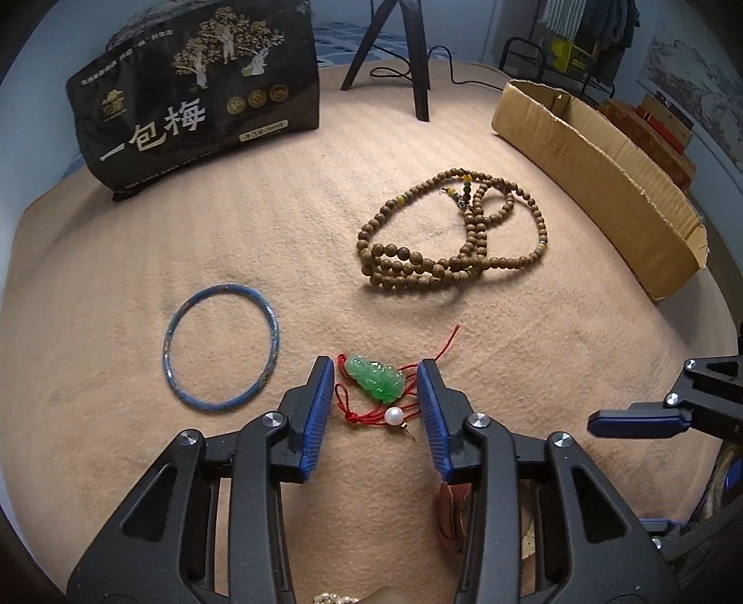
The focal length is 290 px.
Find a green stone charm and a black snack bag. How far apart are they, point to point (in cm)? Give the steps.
Green stone charm: pixel (380, 380), depth ≈ 12.5 cm
Black snack bag: pixel (220, 76), depth ≈ 16.3 cm
Difference in the image plane ≈ 25.7 cm
Depth difference = 16.3 - 12.5 = 3.8 cm
Straight-line distance = sqrt(difference in the image plane^2 + depth difference^2) = sqrt(25.7^2 + 3.8^2) = 26.0 cm
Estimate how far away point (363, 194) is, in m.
0.19
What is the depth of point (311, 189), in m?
0.19
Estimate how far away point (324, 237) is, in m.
0.17
